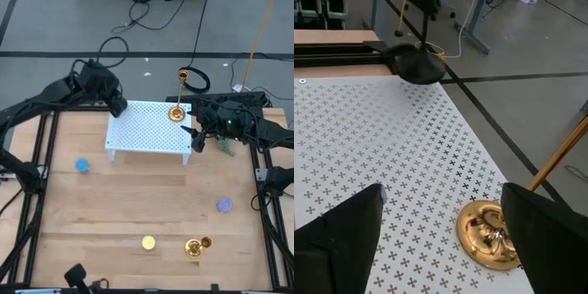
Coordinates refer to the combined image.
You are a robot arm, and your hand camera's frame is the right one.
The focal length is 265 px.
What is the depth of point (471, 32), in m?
2.94
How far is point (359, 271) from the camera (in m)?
0.08
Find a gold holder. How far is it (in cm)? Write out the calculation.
Position in the image: (489, 231)
Edge pixels: (472, 201), (495, 269)
Apparent size = sqrt((495 - 472)^2 + (269 - 201)^2) = 72 px
Actual size ≈ 6.4 cm
Distance = focal length * actual size / apparent size = 265 * 6.4 / 72 = 23.6 cm
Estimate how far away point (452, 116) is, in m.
0.35
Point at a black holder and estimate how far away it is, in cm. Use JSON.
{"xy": [416, 62], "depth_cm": 36.4}
